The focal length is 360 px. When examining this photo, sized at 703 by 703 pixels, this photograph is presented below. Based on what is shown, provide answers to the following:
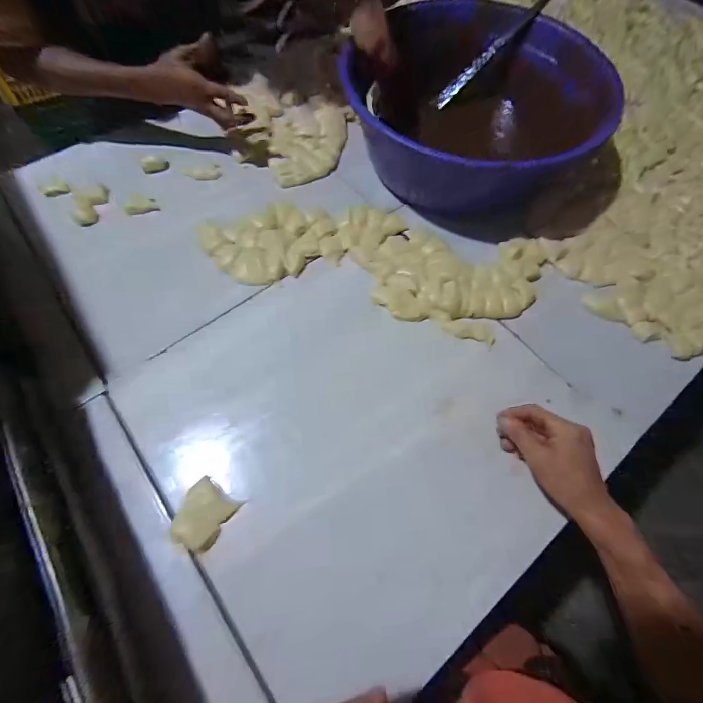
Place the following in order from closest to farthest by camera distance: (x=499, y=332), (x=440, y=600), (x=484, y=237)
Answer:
(x=440, y=600) < (x=499, y=332) < (x=484, y=237)

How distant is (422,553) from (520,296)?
14.98 inches

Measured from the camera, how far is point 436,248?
57.4cm

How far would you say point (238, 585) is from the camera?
0.383 meters

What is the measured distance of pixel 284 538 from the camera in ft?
1.314

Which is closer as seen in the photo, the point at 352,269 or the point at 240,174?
the point at 352,269

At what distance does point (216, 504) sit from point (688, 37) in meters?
1.409

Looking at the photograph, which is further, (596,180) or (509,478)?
(596,180)

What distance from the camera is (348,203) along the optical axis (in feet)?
2.037

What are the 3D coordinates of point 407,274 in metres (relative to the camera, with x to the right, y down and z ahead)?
(0.087, -0.119, 0.561)

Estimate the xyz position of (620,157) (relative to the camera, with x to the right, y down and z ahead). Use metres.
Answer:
(0.506, -0.364, 0.678)

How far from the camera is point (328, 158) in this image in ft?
2.198

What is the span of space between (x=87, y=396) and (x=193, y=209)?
354 mm

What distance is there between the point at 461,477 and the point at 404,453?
0.073 m

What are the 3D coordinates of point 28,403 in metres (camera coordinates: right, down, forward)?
(-0.354, 0.057, 0.396)

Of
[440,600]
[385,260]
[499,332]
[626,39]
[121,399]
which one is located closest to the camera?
[440,600]

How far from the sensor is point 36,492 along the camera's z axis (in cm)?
33.7

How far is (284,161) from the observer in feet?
2.122

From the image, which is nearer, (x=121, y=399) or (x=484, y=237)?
(x=121, y=399)

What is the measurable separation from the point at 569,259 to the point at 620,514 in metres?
0.394

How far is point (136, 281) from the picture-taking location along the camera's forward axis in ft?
1.822

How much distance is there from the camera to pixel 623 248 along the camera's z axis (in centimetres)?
59.0

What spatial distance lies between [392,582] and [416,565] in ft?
0.107
